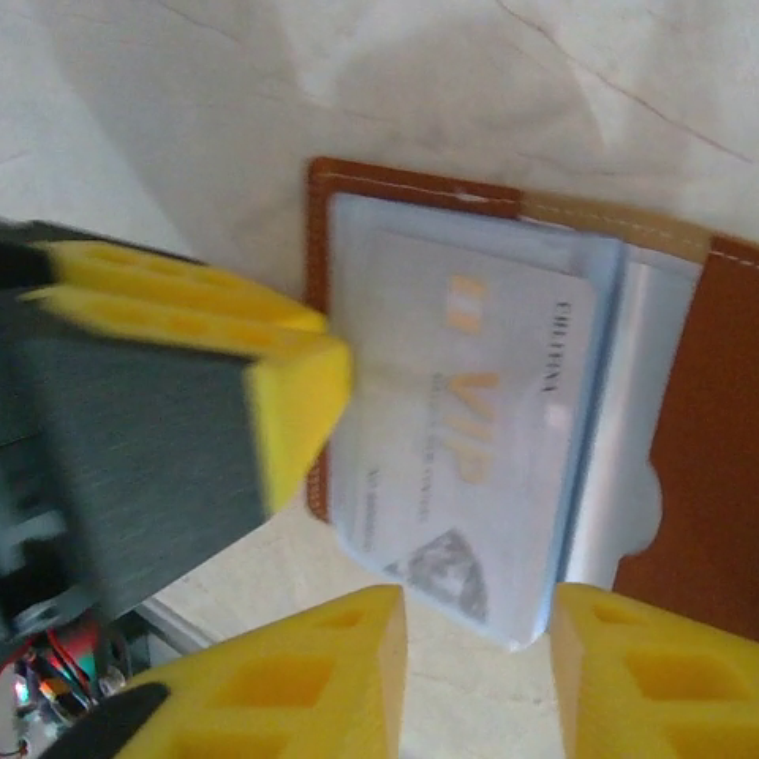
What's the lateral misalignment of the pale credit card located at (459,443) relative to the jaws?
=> Left by 0.3 cm.
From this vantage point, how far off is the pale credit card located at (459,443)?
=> Roughly 13.9 cm.
